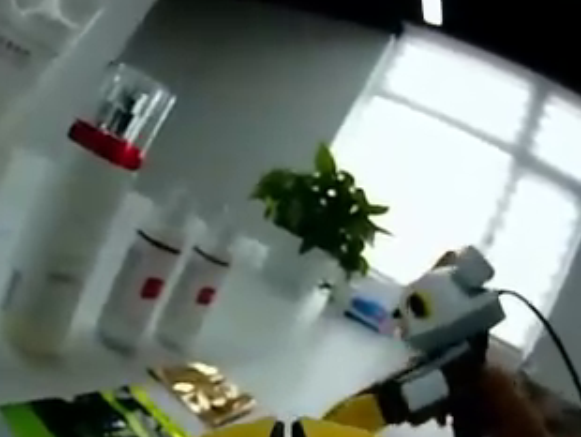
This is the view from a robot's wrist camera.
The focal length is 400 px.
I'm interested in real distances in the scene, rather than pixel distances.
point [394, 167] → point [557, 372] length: 5.6 feet
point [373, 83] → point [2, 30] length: 9.4 feet
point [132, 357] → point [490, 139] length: 8.8 feet
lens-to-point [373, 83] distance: 9.0 feet
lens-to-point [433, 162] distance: 8.2 feet
